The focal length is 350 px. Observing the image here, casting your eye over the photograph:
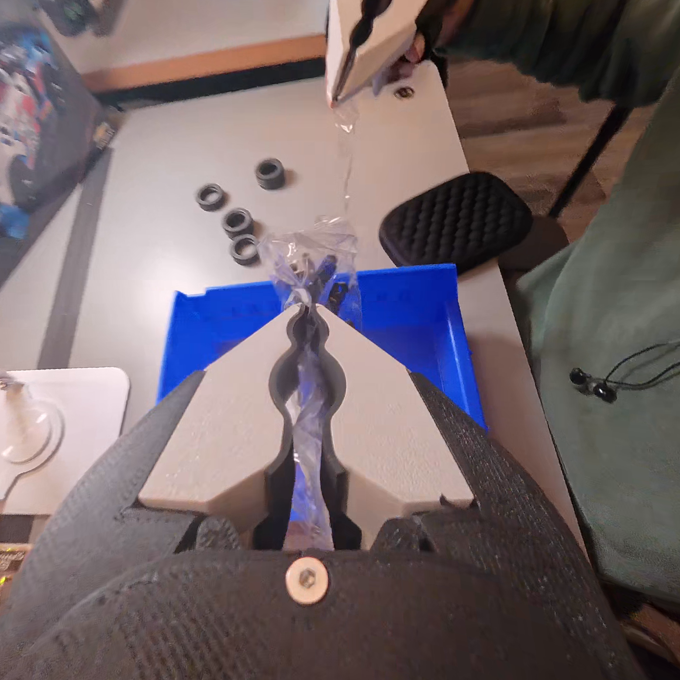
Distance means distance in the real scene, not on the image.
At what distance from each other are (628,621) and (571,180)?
905 mm

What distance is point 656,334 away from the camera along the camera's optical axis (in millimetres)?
303

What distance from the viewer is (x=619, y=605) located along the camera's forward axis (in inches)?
13.99

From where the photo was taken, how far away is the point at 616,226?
0.34 metres

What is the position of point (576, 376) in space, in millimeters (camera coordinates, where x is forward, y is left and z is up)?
(356, -221, -35)

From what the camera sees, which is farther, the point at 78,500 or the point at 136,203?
the point at 136,203

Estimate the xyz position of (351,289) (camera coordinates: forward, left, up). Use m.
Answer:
(0.169, -0.004, 0.024)

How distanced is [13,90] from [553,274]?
2.430 feet

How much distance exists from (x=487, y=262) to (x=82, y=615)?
1.602 ft

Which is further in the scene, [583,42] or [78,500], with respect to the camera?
[583,42]

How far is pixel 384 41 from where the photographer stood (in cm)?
22.5

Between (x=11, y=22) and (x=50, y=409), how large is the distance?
1.640ft

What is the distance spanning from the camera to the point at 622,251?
0.34 metres

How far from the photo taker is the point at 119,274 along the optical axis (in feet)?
1.58

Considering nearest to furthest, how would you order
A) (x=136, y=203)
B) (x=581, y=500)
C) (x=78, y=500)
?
(x=78, y=500) < (x=581, y=500) < (x=136, y=203)

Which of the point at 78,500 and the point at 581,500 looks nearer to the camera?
the point at 78,500

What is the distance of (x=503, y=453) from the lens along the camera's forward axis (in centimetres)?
7.8

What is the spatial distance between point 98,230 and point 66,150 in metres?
0.14

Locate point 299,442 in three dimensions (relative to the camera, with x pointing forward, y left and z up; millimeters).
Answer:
(141, 17, -41)

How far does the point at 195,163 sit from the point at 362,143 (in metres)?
0.27

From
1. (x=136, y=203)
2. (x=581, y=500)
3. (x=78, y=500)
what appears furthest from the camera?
(x=136, y=203)

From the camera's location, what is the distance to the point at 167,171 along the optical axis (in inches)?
21.89

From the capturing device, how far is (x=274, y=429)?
7.8cm
